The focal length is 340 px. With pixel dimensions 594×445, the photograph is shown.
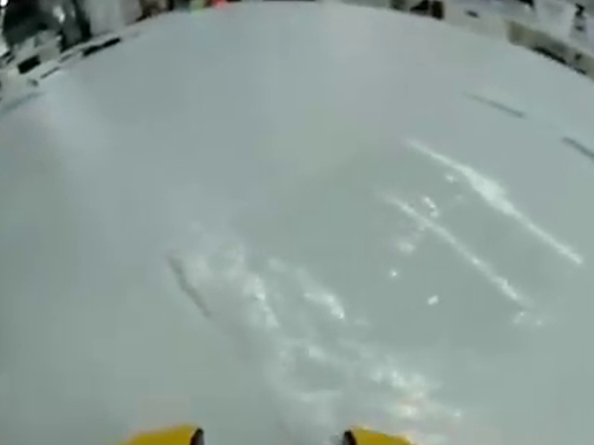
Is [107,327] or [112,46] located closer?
[107,327]

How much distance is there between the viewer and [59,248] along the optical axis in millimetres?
205

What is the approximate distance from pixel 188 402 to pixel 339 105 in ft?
0.97

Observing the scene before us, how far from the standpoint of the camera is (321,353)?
14.6 centimetres

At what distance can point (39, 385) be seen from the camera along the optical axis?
0.421ft

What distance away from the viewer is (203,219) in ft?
0.71

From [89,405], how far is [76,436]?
1.8 centimetres

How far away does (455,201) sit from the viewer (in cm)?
22.0

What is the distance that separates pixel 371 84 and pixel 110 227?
31.9 centimetres

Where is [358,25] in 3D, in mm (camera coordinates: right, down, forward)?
(147, -456, 685)

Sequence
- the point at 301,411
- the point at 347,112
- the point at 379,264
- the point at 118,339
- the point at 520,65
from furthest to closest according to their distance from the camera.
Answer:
the point at 520,65 → the point at 347,112 → the point at 379,264 → the point at 118,339 → the point at 301,411

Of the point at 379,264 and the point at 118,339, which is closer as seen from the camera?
the point at 118,339

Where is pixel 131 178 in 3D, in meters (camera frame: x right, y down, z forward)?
(-0.136, -0.039, 0.260)

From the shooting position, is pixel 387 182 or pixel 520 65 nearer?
pixel 387 182

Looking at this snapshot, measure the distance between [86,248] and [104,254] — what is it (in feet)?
0.07

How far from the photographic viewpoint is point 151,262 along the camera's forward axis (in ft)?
0.62

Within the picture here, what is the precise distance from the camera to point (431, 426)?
117 mm

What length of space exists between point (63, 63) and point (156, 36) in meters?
0.35

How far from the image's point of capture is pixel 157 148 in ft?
0.96

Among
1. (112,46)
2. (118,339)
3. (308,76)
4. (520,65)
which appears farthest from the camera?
(112,46)

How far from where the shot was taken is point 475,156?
26.3 centimetres

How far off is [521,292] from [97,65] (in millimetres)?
878

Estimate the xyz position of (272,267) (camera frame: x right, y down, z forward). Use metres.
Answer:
(-0.013, 0.025, 0.184)
